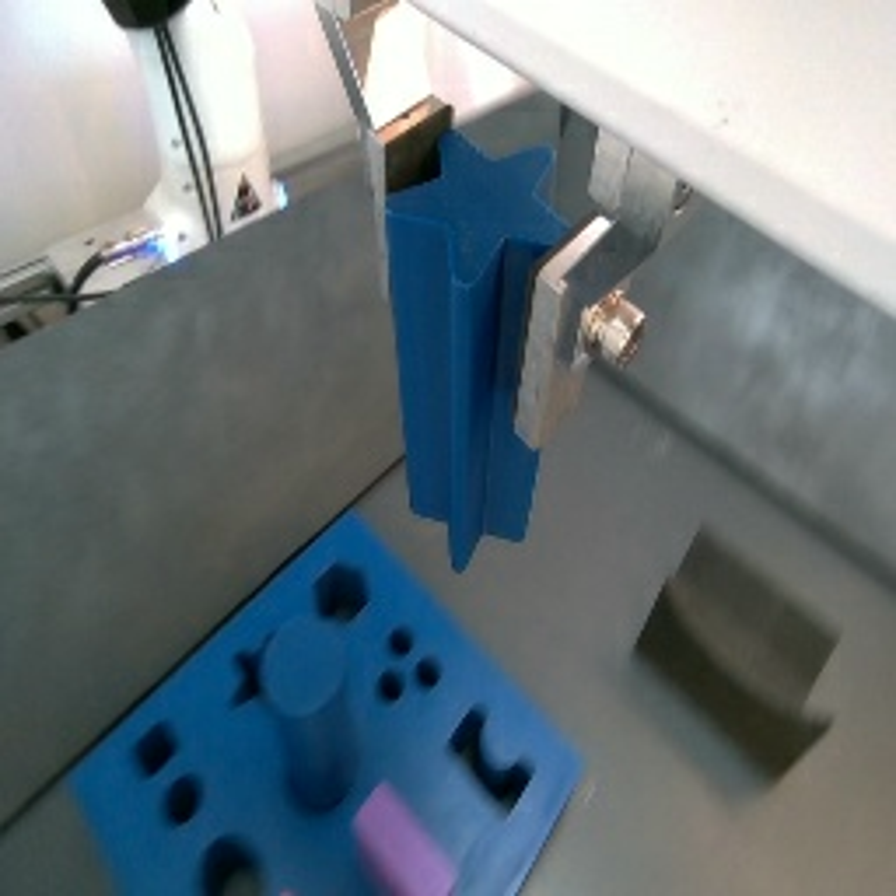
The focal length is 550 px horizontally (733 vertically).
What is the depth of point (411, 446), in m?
0.157
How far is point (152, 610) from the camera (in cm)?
41.1
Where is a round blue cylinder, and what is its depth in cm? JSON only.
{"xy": [302, 666], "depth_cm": 27.1}
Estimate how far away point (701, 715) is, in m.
0.429
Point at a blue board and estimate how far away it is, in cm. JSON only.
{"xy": [190, 792], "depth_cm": 34.7}
